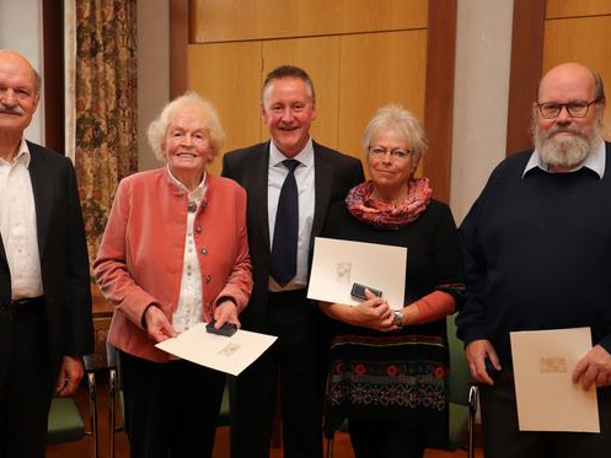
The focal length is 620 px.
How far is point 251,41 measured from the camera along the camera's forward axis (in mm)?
4064

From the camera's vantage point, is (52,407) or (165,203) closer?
(165,203)

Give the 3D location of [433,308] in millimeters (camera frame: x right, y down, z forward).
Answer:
(408, 255, 2010)

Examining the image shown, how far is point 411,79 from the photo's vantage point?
12.1 feet

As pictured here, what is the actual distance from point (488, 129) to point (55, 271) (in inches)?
99.4

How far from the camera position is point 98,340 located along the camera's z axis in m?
3.92

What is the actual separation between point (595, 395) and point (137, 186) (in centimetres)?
154

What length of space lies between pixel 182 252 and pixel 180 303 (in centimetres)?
17

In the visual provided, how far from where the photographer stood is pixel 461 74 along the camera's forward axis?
3539 millimetres

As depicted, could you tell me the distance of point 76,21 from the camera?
383cm

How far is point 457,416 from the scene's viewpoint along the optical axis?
2.65 m

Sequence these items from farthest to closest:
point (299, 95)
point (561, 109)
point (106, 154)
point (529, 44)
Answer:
point (106, 154) → point (529, 44) → point (299, 95) → point (561, 109)

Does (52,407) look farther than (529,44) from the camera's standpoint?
No

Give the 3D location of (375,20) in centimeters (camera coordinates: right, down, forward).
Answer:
(42, -125, 373)

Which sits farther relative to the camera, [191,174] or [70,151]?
[70,151]

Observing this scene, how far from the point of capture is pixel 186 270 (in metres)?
2.03

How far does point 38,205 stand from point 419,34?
2.53 meters

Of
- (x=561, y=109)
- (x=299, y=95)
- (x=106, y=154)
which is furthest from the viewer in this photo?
(x=106, y=154)

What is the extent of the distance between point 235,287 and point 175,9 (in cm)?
279

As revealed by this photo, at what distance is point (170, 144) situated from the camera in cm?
209

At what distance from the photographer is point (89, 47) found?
3909 millimetres

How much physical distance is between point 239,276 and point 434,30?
214 cm

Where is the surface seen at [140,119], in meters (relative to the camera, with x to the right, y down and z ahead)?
(-1.19, -0.79, 4.45)
